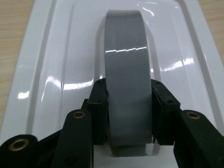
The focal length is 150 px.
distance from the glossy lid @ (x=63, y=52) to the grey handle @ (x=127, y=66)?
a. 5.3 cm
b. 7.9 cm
b
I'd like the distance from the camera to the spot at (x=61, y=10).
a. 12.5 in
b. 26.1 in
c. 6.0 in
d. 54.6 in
c
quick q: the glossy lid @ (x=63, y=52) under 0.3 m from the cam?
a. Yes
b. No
a
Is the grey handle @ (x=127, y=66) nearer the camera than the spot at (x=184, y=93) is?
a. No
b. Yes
b
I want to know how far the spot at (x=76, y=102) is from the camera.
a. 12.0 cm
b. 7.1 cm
a
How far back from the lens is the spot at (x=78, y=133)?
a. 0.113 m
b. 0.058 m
b
